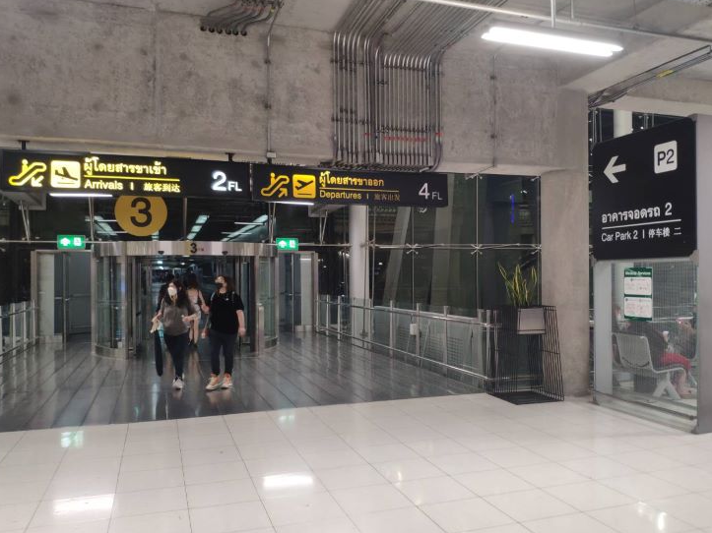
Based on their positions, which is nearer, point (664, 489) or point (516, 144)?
point (664, 489)

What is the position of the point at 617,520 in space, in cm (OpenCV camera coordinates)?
(159, 154, 348)

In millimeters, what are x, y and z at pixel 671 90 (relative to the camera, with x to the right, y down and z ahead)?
(4074, -2272, 7438)

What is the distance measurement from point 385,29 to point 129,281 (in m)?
7.44

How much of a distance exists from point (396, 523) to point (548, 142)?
5198mm

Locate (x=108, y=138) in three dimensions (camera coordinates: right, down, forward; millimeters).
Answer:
(-2380, -1238, 5658)

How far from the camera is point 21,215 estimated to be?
13702 mm

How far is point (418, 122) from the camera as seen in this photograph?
655 centimetres

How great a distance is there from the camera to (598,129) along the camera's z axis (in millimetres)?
14281

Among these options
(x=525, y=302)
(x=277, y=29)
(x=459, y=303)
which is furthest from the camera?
(x=459, y=303)

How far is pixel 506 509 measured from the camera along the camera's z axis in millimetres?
3669

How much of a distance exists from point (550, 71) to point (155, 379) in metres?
6.78

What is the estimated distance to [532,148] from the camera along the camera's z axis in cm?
704

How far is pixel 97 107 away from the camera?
562cm

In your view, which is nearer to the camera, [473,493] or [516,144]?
[473,493]

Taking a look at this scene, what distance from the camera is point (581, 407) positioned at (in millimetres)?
6533

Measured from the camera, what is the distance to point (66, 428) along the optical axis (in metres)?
5.75

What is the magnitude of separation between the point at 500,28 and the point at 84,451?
16.3 ft

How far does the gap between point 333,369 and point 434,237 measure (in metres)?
6.93

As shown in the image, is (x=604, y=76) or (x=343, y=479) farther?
(x=604, y=76)

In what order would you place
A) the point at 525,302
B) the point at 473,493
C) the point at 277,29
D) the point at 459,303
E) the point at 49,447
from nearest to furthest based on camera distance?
the point at 473,493
the point at 49,447
the point at 277,29
the point at 525,302
the point at 459,303

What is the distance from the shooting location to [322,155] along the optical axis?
20.6ft

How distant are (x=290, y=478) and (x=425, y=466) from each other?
1.06 meters
